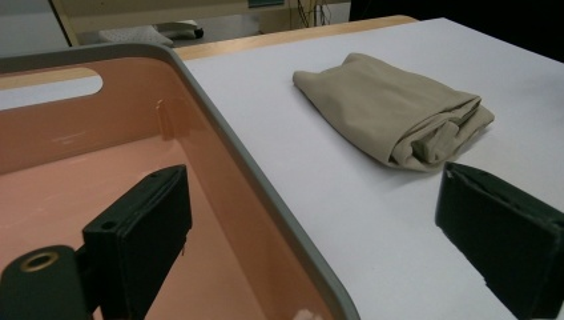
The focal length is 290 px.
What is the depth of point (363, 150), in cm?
27.0
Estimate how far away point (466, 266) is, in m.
0.198
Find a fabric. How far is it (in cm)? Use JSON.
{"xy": [406, 118], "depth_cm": 26.6}
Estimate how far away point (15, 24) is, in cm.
101.6
